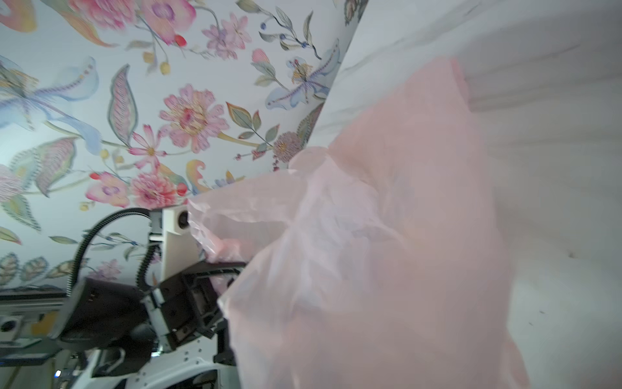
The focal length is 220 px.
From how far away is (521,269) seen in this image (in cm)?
20.5

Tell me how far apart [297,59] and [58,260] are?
794 millimetres

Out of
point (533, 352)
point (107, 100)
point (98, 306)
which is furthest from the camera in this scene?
point (107, 100)

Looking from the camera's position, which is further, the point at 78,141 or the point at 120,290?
the point at 78,141

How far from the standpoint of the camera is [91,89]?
438mm

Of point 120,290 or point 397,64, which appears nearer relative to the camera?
point 120,290

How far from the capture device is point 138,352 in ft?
0.914

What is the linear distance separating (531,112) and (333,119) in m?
0.343

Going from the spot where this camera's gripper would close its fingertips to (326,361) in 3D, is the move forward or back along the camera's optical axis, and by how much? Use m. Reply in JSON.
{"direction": "back", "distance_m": 0.034}

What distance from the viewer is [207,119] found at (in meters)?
0.543

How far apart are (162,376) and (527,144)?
0.643 m

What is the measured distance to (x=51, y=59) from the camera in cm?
39.8

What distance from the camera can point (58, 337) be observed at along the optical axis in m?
0.209

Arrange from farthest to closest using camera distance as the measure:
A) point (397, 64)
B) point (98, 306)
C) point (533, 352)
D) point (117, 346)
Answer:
point (397, 64) → point (117, 346) → point (98, 306) → point (533, 352)

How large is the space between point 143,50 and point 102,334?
46.8 cm

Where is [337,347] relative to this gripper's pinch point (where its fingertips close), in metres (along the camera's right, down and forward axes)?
(0.025, 0.065, 0.072)

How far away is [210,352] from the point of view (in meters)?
0.430

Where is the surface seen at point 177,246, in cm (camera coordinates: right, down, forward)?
(-15.6, 6.8, 26.6)

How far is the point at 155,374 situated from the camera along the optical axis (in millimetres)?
409

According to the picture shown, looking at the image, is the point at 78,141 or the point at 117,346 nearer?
the point at 117,346

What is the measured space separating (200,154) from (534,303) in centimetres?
64.1

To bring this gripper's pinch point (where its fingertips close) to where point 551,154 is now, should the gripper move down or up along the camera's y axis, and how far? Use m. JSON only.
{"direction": "up", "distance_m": 0.078}

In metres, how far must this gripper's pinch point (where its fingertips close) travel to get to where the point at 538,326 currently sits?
0.234

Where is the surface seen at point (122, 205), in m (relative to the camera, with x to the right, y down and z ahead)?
(-0.472, 0.045, 0.566)

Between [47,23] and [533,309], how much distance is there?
771 millimetres

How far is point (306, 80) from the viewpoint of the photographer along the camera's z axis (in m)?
0.579

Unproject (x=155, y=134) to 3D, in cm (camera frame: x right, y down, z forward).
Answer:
(-35.5, -11.6, 51.8)
